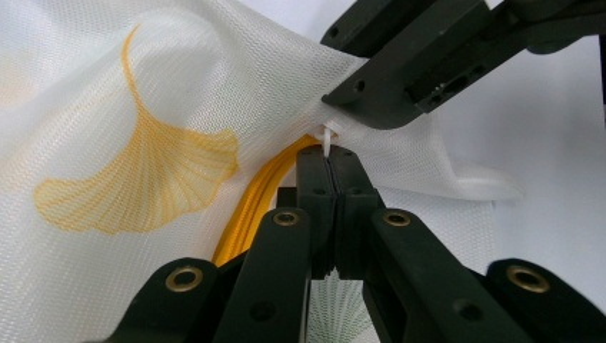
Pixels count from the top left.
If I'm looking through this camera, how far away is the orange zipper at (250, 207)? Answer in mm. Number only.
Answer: 109
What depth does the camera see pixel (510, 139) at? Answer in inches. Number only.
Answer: 6.1
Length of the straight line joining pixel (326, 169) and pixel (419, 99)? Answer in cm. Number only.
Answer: 3.6
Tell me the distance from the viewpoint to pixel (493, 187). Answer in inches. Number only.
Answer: 5.2
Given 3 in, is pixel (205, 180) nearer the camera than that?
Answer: nope
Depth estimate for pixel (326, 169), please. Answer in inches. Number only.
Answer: 3.3
